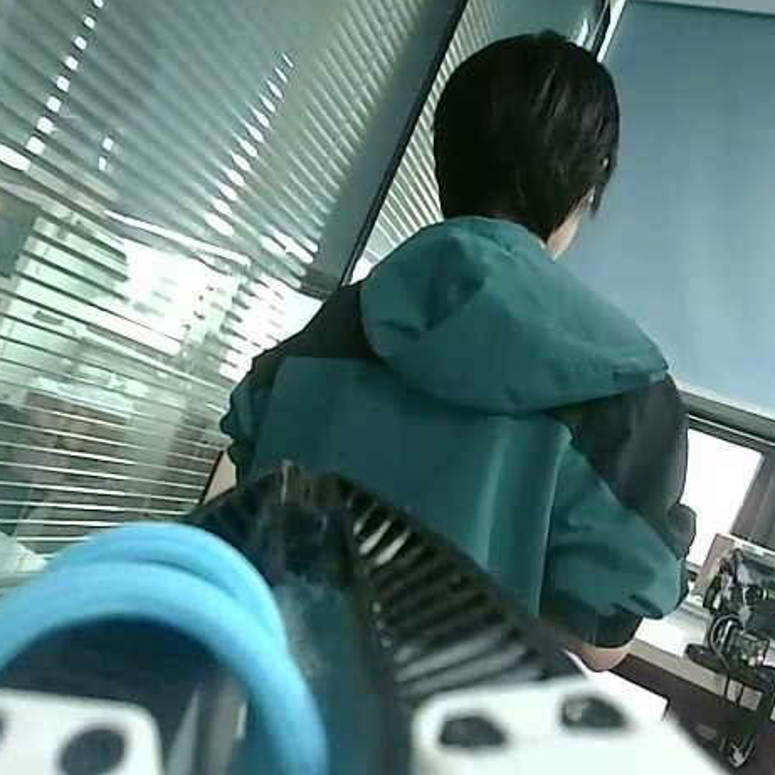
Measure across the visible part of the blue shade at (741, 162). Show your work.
Actual size ≈ 104.7 cm
Opposite edges: (715, 392), (759, 18)
Size in the image = √((759 - 715)² + (392 - 18)²) = 377 px
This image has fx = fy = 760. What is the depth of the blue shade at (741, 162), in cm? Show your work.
Distance from the camera = focal length × actual size / size in the image = 760 × 104.7 / 377 = 211.1 cm
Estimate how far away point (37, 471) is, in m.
0.950
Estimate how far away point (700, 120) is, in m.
2.129
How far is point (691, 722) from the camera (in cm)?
140.6
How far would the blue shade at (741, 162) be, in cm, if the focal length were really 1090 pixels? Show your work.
Distance from the camera = focal length × actual size / size in the image = 1090 × 104.7 / 377 = 302.7 cm
